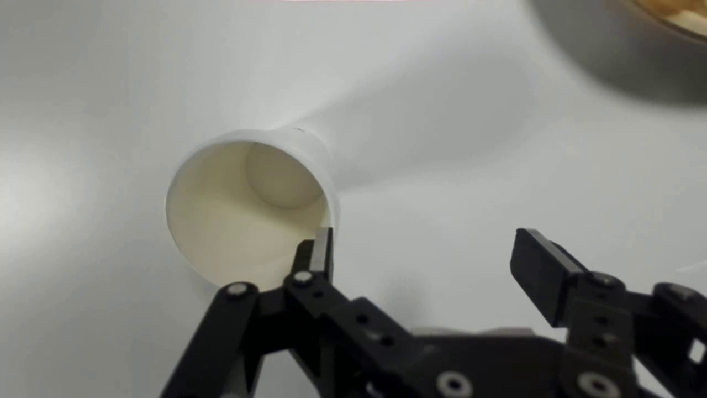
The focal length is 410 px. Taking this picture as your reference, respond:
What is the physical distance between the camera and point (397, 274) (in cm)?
31.3

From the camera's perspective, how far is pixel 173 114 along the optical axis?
0.271m

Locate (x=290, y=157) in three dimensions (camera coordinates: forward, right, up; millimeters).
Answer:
(278, -44, 30)

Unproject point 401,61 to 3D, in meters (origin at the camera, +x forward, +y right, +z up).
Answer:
(0.256, 0.029, 0.089)

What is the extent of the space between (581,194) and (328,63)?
197 mm

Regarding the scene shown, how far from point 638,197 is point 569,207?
0.047 m

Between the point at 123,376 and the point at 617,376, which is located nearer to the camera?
the point at 617,376

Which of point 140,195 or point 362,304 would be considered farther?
point 140,195

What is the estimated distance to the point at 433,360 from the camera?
8.0 cm

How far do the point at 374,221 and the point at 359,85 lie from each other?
0.097m

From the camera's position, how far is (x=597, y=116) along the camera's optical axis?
10.49 inches

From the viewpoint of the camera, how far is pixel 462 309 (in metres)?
0.324

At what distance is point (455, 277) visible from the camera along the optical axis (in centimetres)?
31.3

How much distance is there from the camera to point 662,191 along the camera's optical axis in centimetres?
28.4

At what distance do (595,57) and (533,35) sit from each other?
1.66 inches

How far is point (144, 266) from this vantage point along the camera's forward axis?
1.031ft

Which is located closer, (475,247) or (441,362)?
(441,362)
